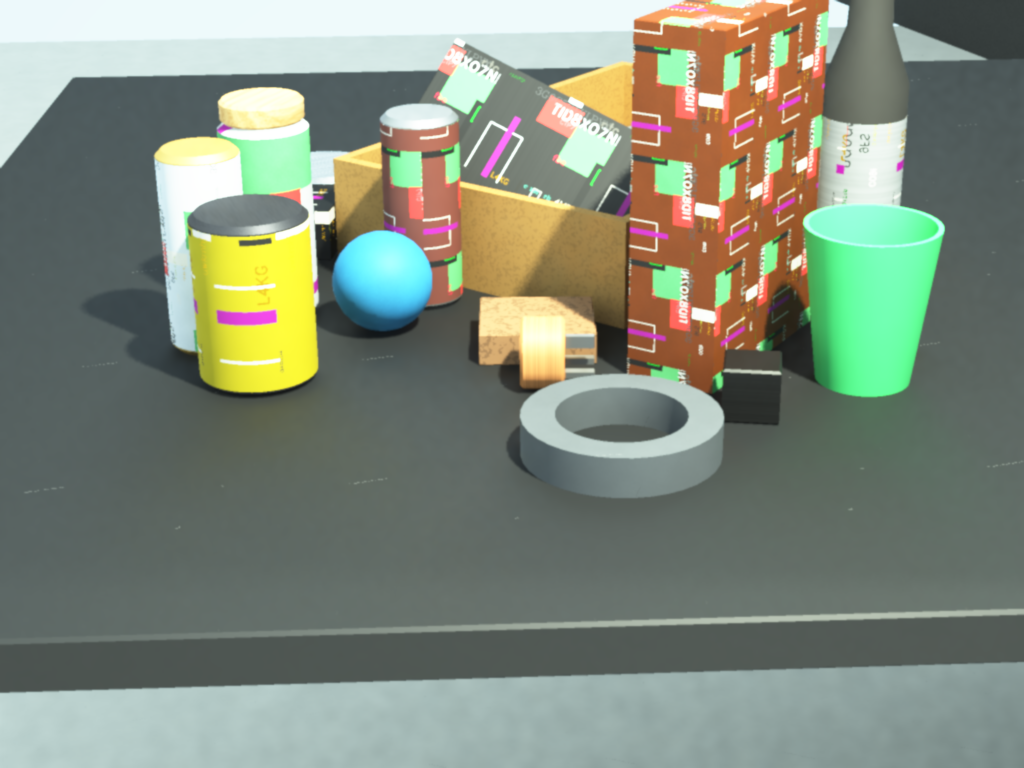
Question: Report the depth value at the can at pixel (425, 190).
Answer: 118.1 cm

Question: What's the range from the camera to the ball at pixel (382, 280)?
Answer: 114.2 cm

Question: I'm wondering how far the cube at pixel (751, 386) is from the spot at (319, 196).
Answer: 44.1 cm

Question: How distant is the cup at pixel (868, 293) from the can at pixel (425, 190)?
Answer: 31.3 cm

